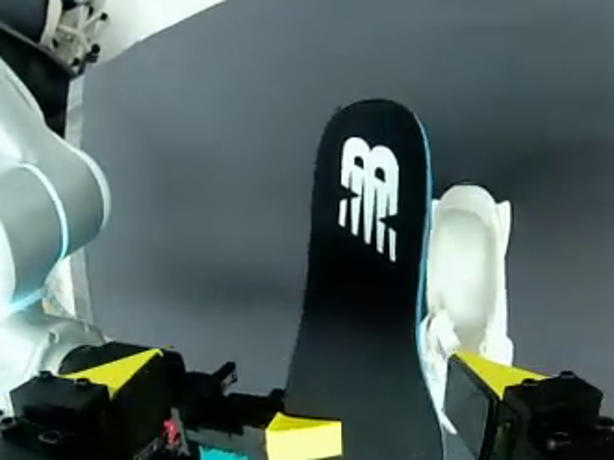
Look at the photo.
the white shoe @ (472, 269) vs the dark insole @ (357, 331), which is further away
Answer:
white shoe
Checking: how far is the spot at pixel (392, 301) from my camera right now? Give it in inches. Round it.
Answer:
7
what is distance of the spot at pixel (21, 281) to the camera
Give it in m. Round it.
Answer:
0.24
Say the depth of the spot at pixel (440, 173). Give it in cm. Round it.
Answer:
44
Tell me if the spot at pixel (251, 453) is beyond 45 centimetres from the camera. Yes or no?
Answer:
no
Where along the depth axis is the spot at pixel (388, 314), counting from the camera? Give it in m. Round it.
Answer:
0.18
